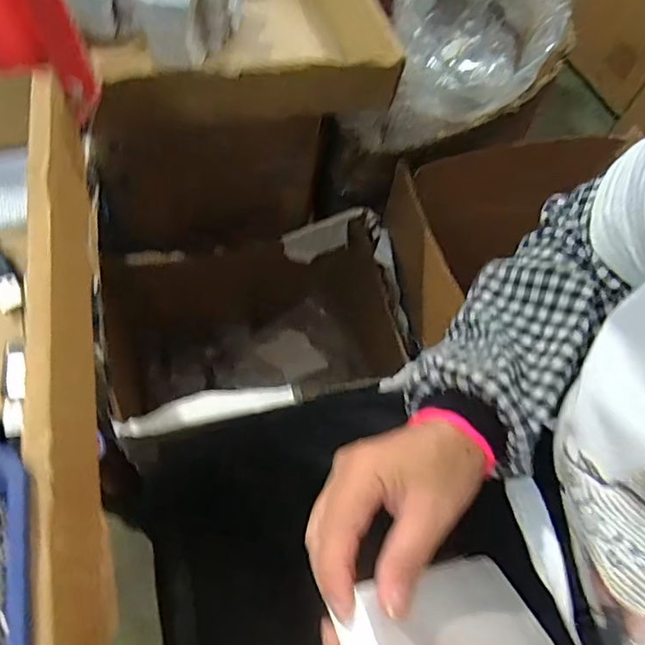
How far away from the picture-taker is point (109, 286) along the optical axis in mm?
789

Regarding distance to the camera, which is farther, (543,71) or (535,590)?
(543,71)

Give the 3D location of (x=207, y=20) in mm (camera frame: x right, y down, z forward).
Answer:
(-130, -327, 622)

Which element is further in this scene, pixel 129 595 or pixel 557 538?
pixel 129 595

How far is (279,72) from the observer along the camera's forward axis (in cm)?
56.7

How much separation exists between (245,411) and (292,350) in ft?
0.785

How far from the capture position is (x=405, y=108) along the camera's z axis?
77.8 centimetres

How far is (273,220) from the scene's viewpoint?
2.876 feet

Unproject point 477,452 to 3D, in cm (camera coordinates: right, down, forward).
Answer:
(8.1, 7.0, 28.1)

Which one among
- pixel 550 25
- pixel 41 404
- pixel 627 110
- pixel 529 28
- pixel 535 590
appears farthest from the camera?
pixel 627 110

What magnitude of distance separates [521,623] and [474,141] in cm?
63.3

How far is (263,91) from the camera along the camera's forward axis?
1.891 feet

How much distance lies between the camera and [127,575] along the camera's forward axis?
2.765 ft

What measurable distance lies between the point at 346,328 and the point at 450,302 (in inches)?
7.42

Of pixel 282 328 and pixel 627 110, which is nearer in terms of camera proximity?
pixel 282 328

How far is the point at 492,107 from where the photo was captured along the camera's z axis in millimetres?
744

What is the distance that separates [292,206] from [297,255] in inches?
3.30

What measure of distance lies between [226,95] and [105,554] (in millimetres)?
483

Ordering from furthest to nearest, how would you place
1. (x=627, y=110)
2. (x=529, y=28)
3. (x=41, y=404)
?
(x=627, y=110) → (x=529, y=28) → (x=41, y=404)

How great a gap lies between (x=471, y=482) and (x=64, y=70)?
12.98 inches

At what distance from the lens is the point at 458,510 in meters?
0.264

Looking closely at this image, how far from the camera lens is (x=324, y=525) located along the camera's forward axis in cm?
24.8

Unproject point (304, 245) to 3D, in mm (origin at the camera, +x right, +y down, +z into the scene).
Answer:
(-32, -112, 831)
